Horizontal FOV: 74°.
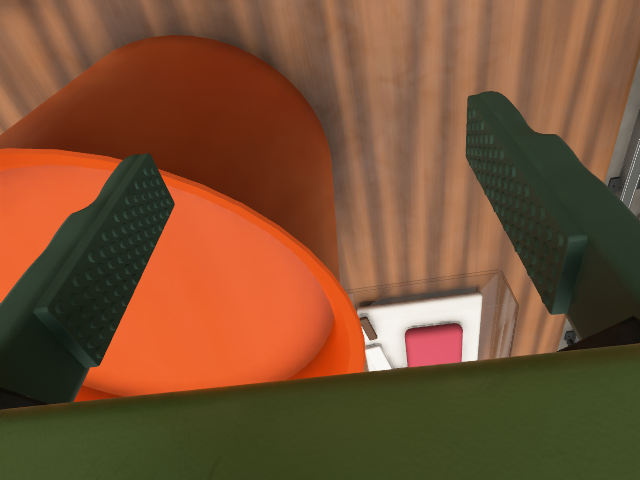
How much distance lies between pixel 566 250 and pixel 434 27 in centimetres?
44.9

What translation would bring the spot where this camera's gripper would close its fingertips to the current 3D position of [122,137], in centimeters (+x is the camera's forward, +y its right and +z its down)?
(12.2, -12.0, -3.6)

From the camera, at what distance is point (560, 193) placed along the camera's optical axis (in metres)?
0.085

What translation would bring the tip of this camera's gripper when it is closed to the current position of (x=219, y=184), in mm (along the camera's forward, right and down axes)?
(122, -59, -6)

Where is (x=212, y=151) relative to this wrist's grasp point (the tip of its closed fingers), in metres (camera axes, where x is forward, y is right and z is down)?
(0.144, -0.069, -0.031)

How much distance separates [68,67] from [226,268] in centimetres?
32.8

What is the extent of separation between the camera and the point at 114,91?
321 millimetres

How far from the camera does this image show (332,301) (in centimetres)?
30.6

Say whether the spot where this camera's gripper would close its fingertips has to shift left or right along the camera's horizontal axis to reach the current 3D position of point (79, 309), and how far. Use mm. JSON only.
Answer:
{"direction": "left", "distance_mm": 52}

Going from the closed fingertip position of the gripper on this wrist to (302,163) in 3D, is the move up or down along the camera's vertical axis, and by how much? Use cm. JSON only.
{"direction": "up", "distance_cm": 3.9}

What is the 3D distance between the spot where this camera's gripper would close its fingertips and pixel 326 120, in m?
0.397

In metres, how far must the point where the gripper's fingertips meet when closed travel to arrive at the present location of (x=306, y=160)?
0.251

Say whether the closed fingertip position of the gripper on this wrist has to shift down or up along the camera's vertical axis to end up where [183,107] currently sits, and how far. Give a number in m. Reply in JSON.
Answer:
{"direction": "up", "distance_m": 0.071}

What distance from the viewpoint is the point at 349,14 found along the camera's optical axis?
447 mm

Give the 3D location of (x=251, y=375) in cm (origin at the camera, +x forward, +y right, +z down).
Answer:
(45.3, -7.4, 14.6)

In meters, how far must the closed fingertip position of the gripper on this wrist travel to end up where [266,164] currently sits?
0.182

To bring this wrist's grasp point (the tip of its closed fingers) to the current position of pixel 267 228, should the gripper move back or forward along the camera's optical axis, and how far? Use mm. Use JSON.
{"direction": "forward", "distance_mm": 108}

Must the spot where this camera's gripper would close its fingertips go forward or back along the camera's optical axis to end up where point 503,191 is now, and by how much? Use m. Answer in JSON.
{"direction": "back", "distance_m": 0.034}

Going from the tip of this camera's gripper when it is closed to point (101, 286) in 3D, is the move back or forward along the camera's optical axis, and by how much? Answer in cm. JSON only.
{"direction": "back", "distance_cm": 3.6}

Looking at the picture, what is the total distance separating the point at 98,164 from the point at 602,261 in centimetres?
22.8
